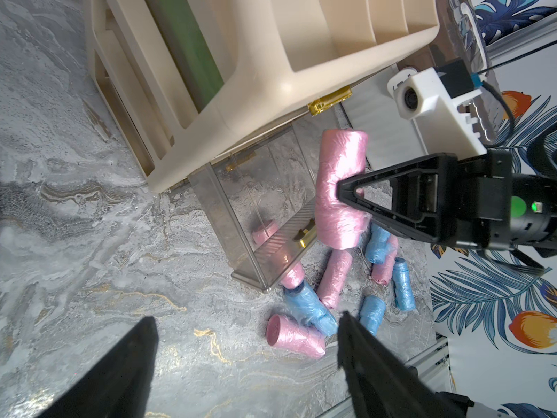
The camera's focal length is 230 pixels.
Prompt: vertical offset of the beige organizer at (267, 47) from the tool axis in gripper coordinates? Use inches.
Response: Up 3.8 inches.

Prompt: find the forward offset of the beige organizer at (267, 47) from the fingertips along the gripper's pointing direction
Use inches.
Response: ~1.6 inches.

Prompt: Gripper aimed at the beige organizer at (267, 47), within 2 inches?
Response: No.

